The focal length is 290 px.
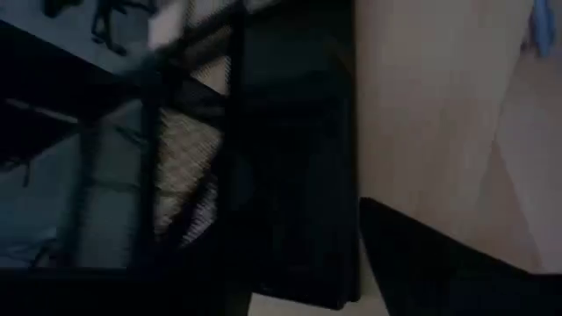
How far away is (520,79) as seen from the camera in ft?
0.858

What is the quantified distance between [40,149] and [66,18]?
41.85 inches

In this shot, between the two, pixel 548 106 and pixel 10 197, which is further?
pixel 10 197

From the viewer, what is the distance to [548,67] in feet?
0.832

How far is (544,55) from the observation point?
25.7 cm

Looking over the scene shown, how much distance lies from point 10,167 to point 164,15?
2.891 meters

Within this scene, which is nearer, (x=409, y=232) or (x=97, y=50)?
(x=409, y=232)

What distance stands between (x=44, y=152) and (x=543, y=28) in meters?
3.080

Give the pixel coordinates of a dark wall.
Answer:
[294, 149]

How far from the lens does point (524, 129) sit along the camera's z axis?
9.91 inches

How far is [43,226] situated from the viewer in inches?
84.39

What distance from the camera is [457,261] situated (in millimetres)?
61

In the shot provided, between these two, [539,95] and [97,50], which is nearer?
[539,95]

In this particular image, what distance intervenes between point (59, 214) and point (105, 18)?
4.860 feet

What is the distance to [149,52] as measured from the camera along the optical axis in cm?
59.4

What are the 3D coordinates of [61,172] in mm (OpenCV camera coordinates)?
(-1754, 93, 2220)

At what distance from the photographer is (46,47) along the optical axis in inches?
55.62

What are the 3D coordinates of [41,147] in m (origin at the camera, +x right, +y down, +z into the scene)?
(-1.969, -0.104, 2.291)
